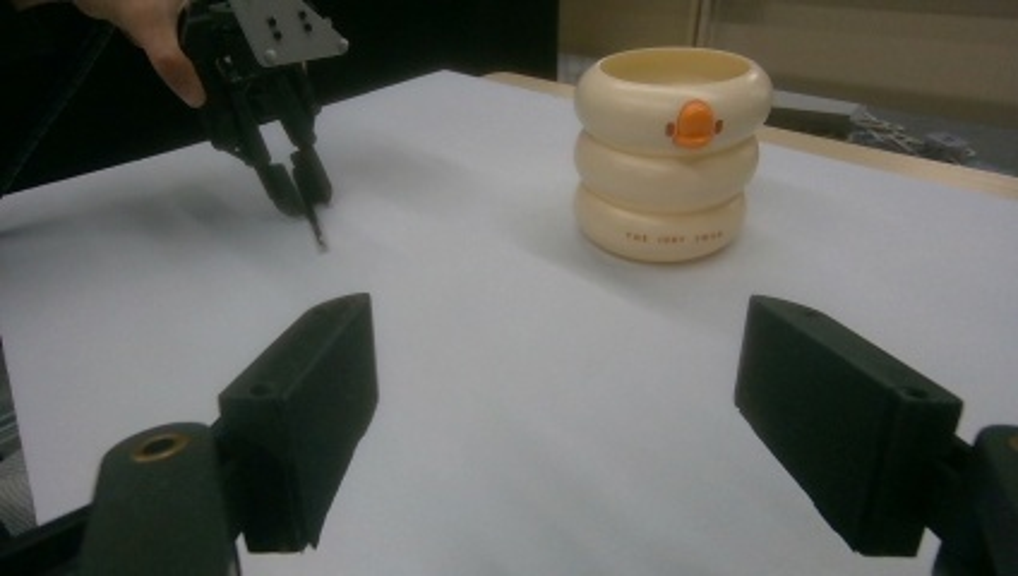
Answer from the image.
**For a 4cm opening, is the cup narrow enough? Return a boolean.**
false

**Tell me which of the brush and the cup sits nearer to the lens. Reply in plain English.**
Closer: the cup

